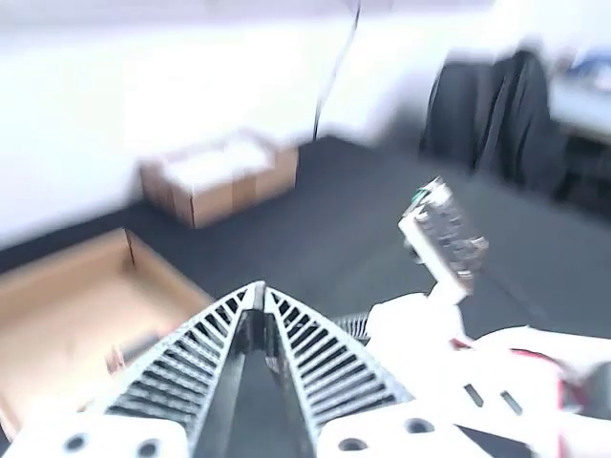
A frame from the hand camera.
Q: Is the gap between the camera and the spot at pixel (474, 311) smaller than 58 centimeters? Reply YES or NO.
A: YES.
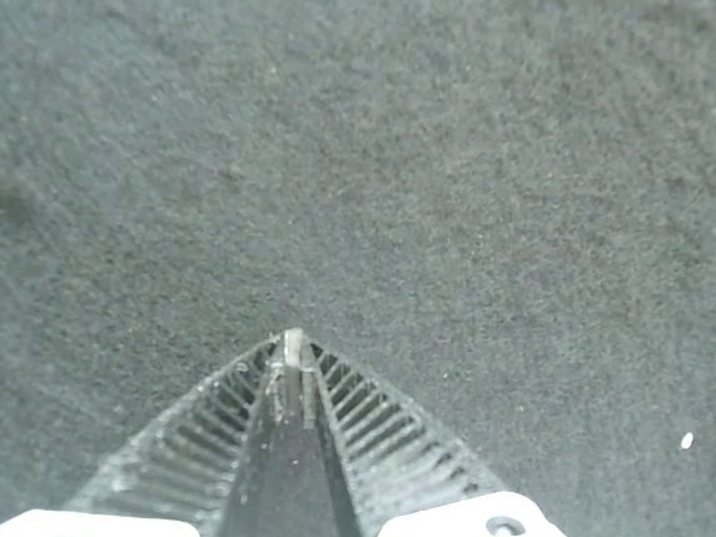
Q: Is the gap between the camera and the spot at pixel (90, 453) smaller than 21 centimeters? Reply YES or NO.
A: YES.
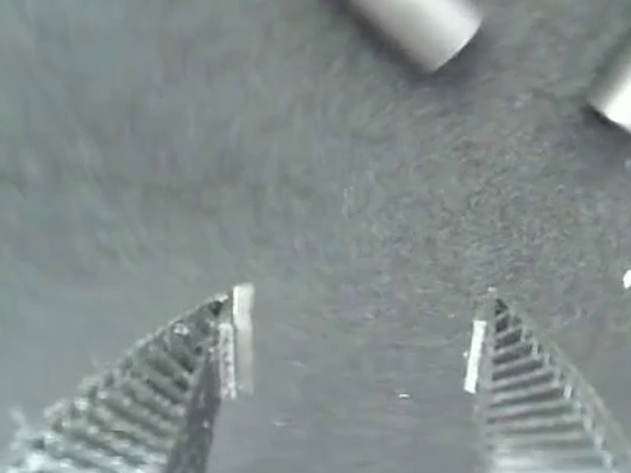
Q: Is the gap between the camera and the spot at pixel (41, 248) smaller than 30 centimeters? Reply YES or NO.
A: YES.
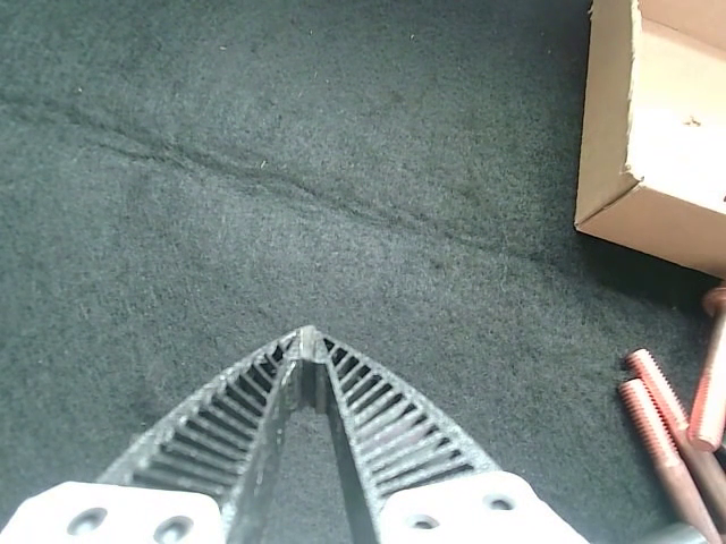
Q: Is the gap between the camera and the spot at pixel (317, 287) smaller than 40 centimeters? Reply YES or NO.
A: YES.
